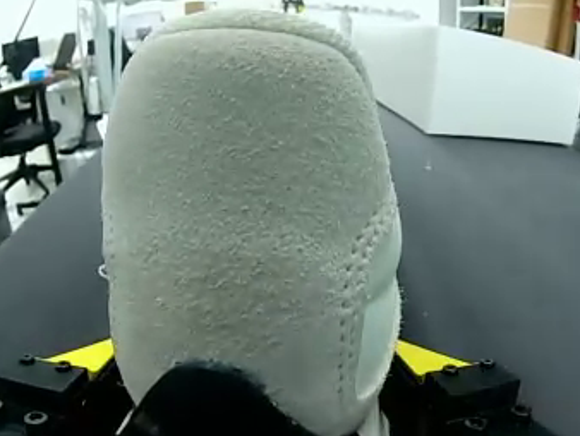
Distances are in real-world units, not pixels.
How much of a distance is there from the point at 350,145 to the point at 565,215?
0.993ft

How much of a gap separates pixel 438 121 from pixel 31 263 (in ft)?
1.50

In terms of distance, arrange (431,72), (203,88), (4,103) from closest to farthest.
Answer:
(203,88), (431,72), (4,103)

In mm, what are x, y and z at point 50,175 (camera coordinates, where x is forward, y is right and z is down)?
(2009, -1566, -278)

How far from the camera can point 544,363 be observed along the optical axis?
128 millimetres

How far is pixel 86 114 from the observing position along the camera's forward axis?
1.84m

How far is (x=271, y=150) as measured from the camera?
0.211ft

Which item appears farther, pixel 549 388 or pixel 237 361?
pixel 549 388

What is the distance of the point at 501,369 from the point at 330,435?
0.05 m

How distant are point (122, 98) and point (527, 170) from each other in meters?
0.42

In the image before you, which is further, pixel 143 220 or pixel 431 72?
pixel 431 72

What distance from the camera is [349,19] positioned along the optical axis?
138.39 inches

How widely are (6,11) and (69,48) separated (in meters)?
3.42

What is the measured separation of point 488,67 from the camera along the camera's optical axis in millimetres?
396

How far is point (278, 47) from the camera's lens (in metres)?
0.06

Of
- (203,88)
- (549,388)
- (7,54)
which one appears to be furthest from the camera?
(7,54)

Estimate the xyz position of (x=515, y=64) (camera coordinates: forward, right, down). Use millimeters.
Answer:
(396, 313, -206)

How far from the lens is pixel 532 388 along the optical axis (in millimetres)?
118

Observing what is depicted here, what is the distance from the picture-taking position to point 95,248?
20.2cm

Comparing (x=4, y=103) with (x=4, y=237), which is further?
(x=4, y=103)

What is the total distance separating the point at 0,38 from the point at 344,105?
5.70 m

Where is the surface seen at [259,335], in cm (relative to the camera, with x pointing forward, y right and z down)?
(6.5, -0.5, 2.2)

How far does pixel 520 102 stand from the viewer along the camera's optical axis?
424mm
